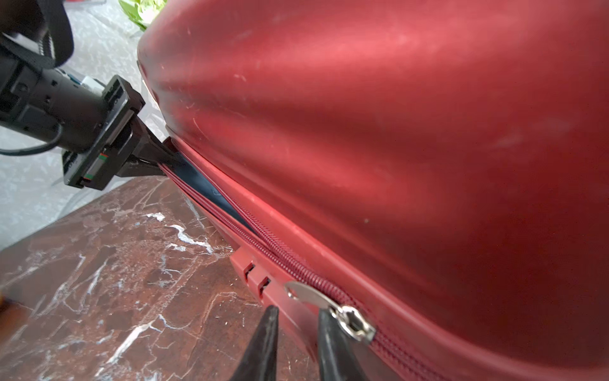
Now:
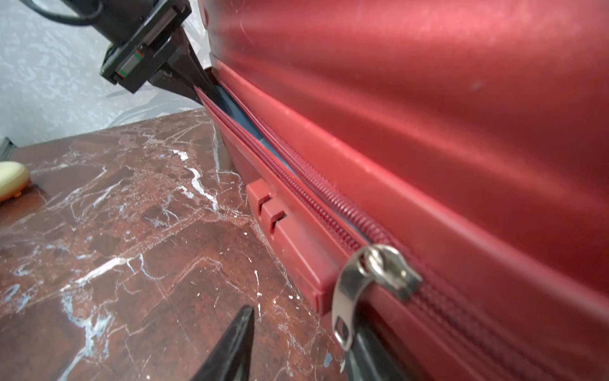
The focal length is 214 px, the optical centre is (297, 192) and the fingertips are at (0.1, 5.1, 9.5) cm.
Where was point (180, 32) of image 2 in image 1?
[139, 125]
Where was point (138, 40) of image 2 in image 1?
[101, 144]
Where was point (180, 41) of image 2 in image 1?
[141, 133]
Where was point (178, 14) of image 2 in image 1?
[136, 111]
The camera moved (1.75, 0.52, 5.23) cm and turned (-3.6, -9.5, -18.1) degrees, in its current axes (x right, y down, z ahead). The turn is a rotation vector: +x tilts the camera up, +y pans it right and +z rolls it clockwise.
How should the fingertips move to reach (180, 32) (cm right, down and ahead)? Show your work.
Same point in image 1: (139, 125)
Lens distortion: small, but non-square pixels can throw off triangulation
Depth ~ 21.7 cm
Right of the camera ~ -11.9 cm
Down from the camera ~ -15.1 cm
Offset = (right, down, depth) - fingertips = (-11.9, -15.1, 21.7) - (0.1, 5.1, 9.5) = (-12.0, -20.2, 12.2) cm
Between the fingers? no
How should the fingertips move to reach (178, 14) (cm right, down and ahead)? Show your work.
Same point in image 1: (136, 111)
Lens distortion: small, but non-square pixels can throw off triangulation
Depth ~ 19.5 cm
Right of the camera ~ -10.8 cm
Down from the camera ~ -15.1 cm
Offset = (right, down, depth) - fingertips = (-10.8, -15.1, 19.5) - (0.1, 5.1, 9.5) = (-10.9, -20.2, 10.0) cm
Between the fingers? no
